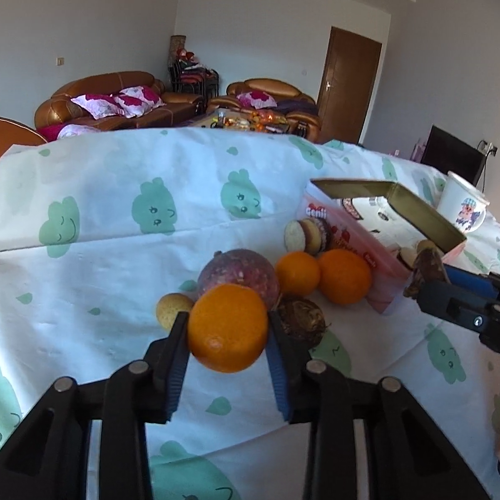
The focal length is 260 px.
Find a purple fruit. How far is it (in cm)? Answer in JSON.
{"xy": [238, 274], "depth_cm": 13.7}
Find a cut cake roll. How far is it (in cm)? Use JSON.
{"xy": [307, 235], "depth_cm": 20.7}
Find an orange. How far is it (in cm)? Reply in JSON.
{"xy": [227, 328], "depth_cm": 9.7}
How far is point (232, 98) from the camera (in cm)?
306.7
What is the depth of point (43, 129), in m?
1.016
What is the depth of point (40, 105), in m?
1.603
